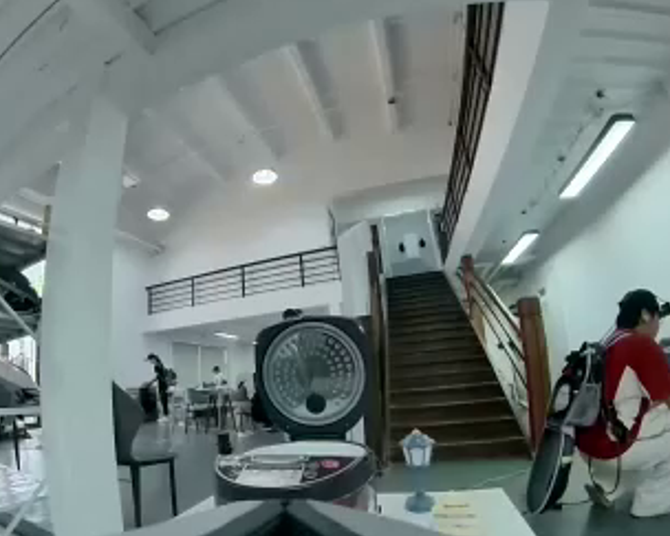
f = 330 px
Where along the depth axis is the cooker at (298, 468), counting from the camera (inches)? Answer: Its depth is about 14.7 inches.
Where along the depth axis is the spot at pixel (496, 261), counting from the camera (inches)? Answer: Its depth is about 183.4 inches.
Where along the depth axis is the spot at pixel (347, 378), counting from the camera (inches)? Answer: Its depth is about 27.7 inches.
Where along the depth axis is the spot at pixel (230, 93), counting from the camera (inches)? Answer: Its depth is about 203.4 inches.
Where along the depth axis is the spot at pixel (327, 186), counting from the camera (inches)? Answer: Its depth is about 270.4 inches.
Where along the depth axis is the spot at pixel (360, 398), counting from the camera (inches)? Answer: Its depth is about 26.8 inches.
